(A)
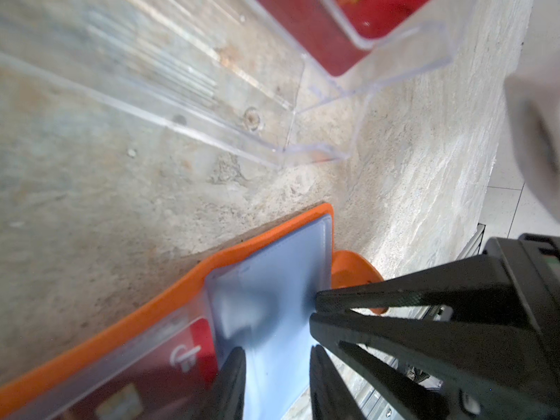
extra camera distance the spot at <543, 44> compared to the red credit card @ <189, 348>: 33 cm
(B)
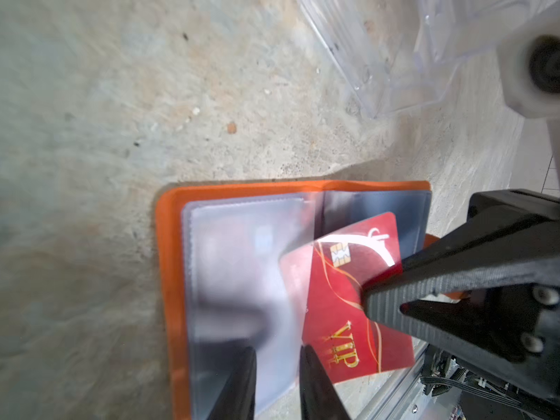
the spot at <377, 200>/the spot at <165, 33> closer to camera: the spot at <165, 33>
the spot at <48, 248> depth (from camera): 5 cm
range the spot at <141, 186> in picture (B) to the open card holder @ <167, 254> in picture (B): 2 cm
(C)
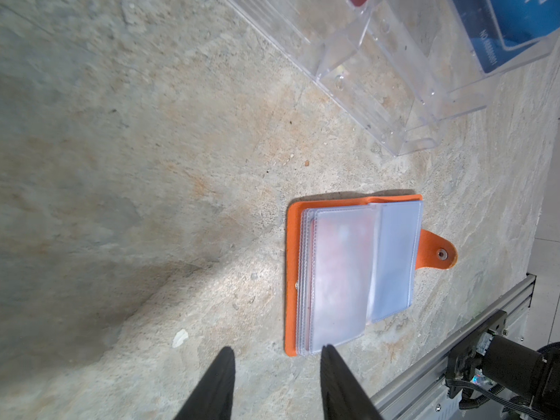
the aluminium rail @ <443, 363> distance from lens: 32 cm
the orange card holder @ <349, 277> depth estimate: 16 cm
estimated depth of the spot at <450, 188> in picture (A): 29 cm
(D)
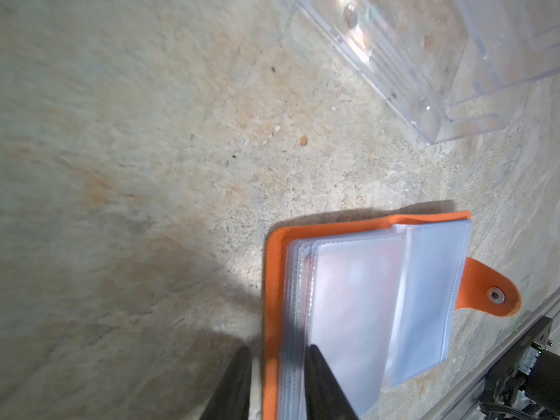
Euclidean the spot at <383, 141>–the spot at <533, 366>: 39 cm
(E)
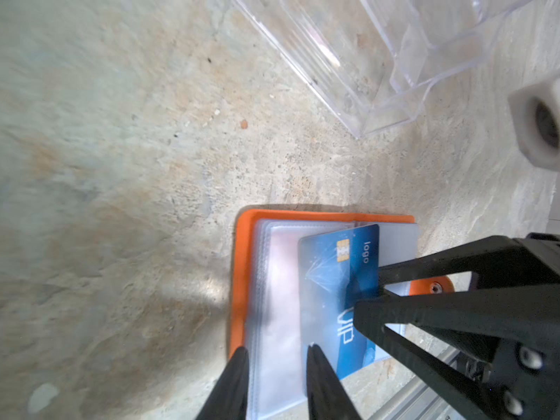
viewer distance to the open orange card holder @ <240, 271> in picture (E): 11 cm
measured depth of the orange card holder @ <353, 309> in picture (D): 11 cm
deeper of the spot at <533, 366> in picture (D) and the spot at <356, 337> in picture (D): the spot at <533, 366> in picture (D)
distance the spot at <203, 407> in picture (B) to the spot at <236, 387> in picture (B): 3 cm
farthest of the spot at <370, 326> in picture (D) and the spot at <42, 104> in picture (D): the spot at <370, 326> in picture (D)
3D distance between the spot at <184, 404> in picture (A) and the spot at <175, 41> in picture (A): 11 cm
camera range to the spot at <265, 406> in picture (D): 10 cm
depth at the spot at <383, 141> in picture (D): 12 cm
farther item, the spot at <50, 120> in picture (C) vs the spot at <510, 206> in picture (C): the spot at <510, 206> in picture (C)
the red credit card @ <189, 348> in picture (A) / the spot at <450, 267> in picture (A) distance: 11 cm
